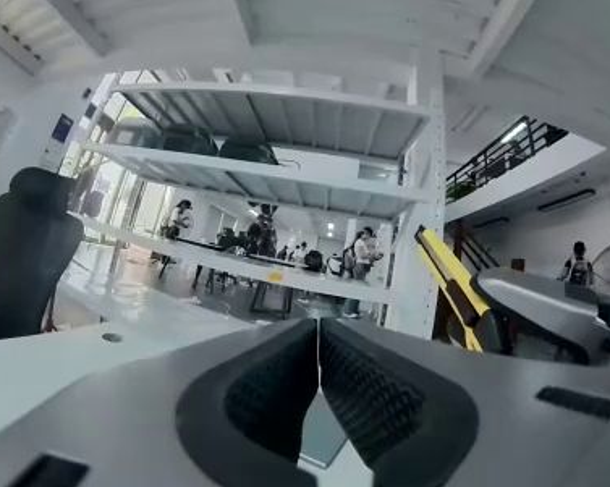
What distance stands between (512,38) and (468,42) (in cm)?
38.5

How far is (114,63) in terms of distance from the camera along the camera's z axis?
2095 mm

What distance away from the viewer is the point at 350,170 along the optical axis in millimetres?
5861

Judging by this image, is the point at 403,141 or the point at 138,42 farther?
the point at 138,42

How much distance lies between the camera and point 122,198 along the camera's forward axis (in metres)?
5.841

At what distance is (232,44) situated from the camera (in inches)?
72.22

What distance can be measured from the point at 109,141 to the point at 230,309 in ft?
8.612

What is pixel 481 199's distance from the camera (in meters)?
4.528

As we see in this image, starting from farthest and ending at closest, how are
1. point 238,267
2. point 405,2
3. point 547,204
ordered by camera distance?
point 547,204 > point 405,2 > point 238,267

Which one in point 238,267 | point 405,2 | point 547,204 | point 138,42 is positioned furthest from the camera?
point 547,204

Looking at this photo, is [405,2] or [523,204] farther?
[523,204]

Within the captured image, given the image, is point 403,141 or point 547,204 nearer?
point 403,141

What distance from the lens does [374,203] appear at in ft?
4.225

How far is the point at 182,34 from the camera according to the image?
1873 millimetres

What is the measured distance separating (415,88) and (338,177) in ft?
4.308

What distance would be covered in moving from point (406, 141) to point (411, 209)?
0.475m

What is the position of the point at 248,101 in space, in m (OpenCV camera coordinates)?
(-0.334, -0.797, 1.226)

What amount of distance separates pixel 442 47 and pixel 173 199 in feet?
24.889

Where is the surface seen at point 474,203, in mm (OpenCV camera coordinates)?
(3816, -797, 4741)

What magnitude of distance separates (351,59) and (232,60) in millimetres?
1150

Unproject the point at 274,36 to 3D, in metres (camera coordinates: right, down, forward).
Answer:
(-0.314, -1.871, 1.748)

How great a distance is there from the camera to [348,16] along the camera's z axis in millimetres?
1471

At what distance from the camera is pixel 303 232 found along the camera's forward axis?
787.0 cm
